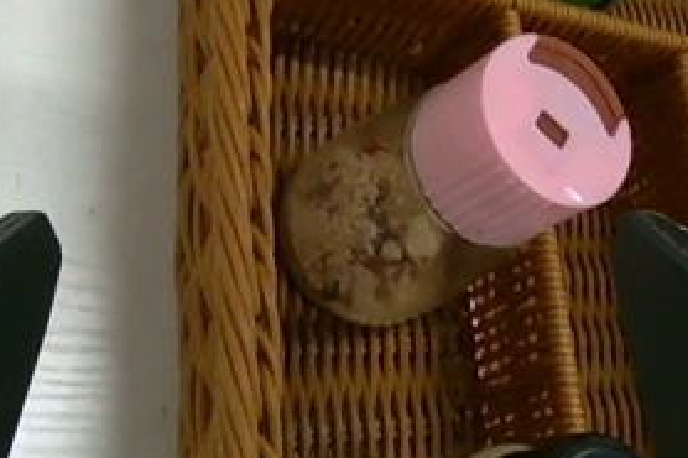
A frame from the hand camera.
Between the pink-capped jar and the wicker tray, which is further from where the shot was taken?
Options: the wicker tray | the pink-capped jar
Answer: the wicker tray
Does the pink-capped jar stretch wider than 3 centimeters?
Options: No | Yes
Answer: Yes
The pink-capped jar seen at (x=414, y=201) from the wicker tray seen at (x=310, y=33), distance?
Options: 10.2 centimeters | 20.1 centimeters
Answer: 10.2 centimeters
